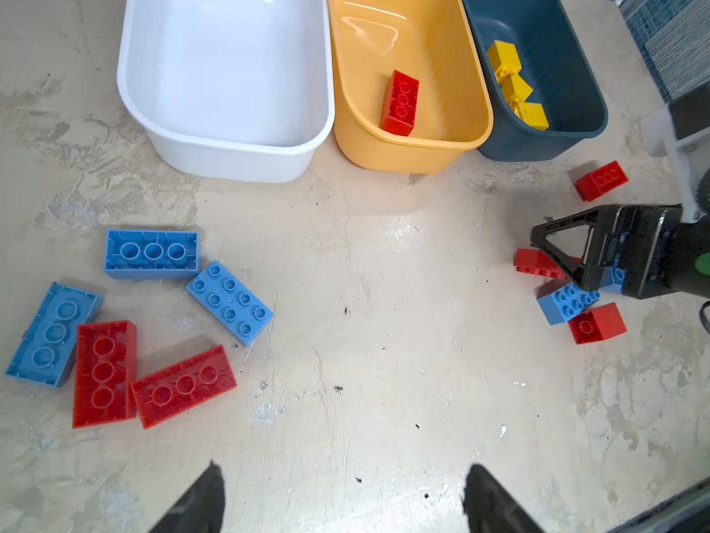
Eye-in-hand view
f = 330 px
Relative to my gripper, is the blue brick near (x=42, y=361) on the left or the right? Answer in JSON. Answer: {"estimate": "left"}
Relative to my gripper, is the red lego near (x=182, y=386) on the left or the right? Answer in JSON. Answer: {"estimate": "left"}
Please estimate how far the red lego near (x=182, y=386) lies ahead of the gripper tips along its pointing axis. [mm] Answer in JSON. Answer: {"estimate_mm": 128}
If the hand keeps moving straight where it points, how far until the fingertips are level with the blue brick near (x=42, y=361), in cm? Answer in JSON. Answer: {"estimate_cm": 12}
